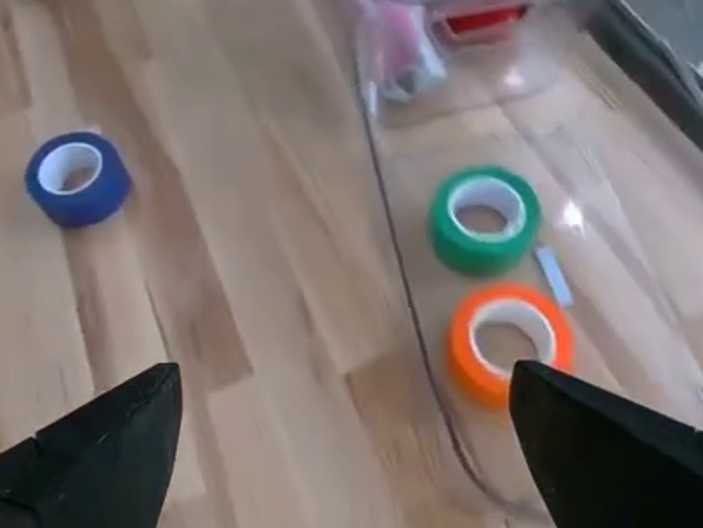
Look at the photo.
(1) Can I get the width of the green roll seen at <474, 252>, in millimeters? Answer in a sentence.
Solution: The green roll seen at <474, 252> is approximately 61 millimeters in width.
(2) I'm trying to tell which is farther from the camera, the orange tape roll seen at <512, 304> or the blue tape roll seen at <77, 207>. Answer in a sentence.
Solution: Of the orange tape roll seen at <512, 304> and the blue tape roll seen at <77, 207>, the one farther from the camera is the blue tape roll.
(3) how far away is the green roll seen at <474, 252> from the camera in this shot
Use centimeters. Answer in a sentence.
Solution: The green roll seen at <474, 252> sits 31.3 centimeters from the camera.
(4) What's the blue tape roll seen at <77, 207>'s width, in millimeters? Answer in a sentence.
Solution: To grasp the blue tape roll seen at <77, 207>, the gripper must open about 60 millimeters.
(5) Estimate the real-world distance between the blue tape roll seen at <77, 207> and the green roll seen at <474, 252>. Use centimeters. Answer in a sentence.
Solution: The 3D distance between the blue tape roll seen at <77, 207> and the green roll seen at <474, 252> comes to 24.4 centimeters.
